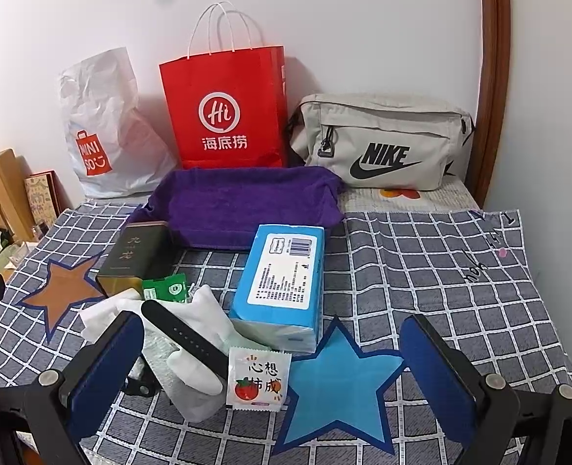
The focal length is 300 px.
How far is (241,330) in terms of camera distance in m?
0.305

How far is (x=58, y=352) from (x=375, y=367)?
0.401 m

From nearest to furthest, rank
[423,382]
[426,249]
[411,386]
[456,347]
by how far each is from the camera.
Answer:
[423,382]
[411,386]
[456,347]
[426,249]

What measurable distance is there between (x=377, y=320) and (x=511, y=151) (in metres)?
0.542

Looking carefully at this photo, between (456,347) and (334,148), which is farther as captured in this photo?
(334,148)

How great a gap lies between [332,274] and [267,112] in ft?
1.075

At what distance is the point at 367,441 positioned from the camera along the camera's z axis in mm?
223

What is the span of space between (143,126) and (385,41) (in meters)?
0.554

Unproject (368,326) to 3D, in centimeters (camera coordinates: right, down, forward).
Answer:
(9.8, 11.0, 33.5)

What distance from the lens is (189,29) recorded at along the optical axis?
0.540 m

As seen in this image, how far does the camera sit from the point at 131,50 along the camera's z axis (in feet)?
1.846

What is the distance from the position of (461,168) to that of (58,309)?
3.069 feet

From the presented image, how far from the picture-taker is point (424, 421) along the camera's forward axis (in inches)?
9.11

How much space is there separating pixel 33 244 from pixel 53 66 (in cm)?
59.7

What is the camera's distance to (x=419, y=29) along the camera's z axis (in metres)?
0.507

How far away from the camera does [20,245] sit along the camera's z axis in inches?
33.19

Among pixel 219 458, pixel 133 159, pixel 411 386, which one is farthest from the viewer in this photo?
pixel 133 159

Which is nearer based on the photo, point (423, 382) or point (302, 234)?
point (423, 382)

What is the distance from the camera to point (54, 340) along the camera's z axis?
12.29 inches

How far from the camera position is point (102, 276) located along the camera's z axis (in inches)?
13.20

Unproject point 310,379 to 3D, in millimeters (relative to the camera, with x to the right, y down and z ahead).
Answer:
(27, 153, 288)

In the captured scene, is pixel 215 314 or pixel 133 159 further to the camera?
pixel 133 159

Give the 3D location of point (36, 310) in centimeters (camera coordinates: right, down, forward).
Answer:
(-40.3, 13.0, 35.3)
